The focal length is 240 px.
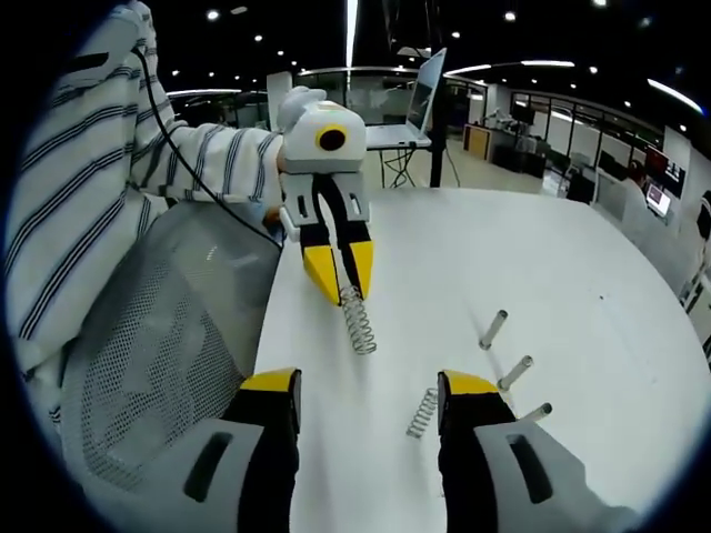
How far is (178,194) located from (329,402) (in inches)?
13.07

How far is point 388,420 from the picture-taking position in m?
0.189

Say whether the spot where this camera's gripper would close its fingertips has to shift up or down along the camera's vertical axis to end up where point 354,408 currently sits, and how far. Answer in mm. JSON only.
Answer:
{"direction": "down", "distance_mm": 71}

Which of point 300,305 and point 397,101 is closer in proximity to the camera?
point 300,305

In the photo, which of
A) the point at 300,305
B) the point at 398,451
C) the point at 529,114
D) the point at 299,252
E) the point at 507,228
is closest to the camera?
the point at 398,451

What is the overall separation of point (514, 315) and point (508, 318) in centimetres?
1.3

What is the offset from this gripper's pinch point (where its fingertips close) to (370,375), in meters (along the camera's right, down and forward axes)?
(0.002, 0.048, 0.101)

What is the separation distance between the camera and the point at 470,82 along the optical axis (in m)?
3.822

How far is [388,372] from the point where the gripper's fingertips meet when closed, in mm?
115

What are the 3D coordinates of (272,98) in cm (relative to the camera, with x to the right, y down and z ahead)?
(-218.1, -407.1, 414.9)

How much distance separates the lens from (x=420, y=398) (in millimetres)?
205

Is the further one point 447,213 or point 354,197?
point 447,213

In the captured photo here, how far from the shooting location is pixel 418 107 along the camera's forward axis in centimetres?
51.5

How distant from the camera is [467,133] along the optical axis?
413.1 cm

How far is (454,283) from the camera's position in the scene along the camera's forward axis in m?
0.329

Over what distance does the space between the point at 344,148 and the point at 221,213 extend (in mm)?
231

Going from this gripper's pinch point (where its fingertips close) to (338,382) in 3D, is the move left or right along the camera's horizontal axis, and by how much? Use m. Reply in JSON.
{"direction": "left", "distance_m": 0.031}

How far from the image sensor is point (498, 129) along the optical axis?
358.7 cm

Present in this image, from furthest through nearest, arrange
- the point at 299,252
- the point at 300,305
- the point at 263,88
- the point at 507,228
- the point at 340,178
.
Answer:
the point at 263,88 > the point at 507,228 > the point at 299,252 > the point at 300,305 > the point at 340,178

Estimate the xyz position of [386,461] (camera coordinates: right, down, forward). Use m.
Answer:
(0.018, 0.168, 0.156)

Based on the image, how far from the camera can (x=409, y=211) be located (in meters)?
0.511

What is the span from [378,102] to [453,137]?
2.005m

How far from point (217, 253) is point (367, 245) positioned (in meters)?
0.234

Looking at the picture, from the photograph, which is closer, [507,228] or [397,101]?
[507,228]

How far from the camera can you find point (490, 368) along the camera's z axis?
0.728 ft

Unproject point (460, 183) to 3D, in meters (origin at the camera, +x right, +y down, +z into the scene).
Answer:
(1.271, -1.154, 2.806)

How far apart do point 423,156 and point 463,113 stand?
2590 millimetres
